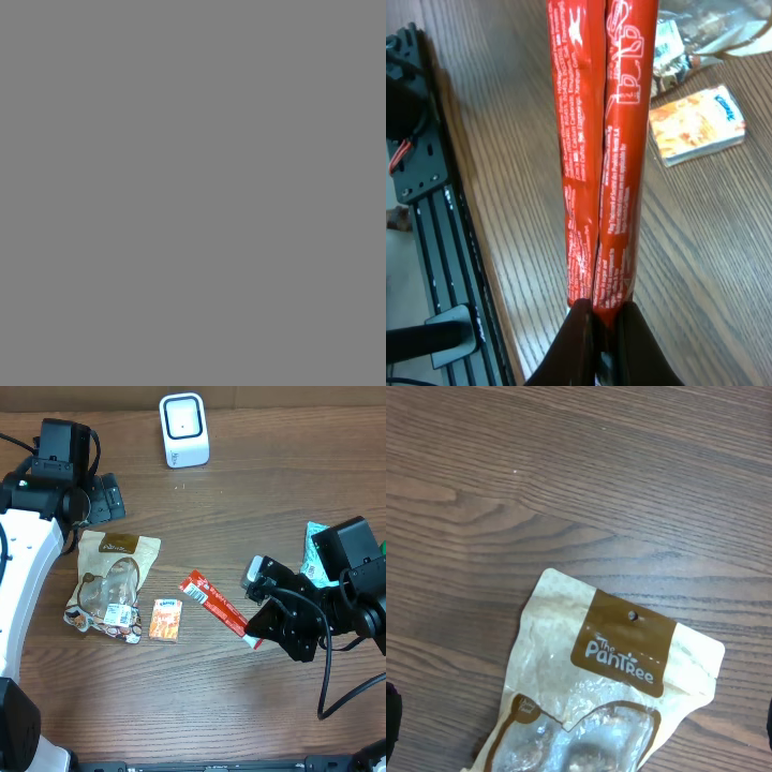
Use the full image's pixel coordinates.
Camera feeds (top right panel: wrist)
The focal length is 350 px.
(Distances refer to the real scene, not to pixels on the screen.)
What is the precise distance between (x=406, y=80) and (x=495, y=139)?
13.6 centimetres

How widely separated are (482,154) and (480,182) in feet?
0.110

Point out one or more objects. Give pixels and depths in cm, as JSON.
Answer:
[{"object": "red packet", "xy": [597, 150], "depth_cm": 8.2}, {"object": "rail", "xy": [432, 215], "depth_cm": 40.0}]

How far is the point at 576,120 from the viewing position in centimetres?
8.2

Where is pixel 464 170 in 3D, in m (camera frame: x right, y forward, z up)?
(-0.130, 0.412, 0.025)

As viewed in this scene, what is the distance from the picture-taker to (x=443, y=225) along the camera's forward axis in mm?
390

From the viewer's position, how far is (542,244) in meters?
0.353

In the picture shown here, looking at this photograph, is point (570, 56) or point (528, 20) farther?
point (528, 20)

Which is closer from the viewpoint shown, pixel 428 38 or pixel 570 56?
pixel 570 56

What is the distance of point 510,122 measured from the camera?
40.6 cm

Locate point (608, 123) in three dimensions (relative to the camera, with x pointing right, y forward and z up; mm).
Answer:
(7, 80, 16)

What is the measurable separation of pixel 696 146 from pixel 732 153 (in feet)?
0.131

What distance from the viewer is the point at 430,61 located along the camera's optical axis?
18.80 inches

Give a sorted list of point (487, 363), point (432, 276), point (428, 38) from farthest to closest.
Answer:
point (428, 38)
point (432, 276)
point (487, 363)

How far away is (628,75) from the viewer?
0.248 feet

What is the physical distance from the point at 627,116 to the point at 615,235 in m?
0.028

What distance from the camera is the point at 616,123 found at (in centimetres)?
7.8

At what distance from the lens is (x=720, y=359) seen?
0.884ft
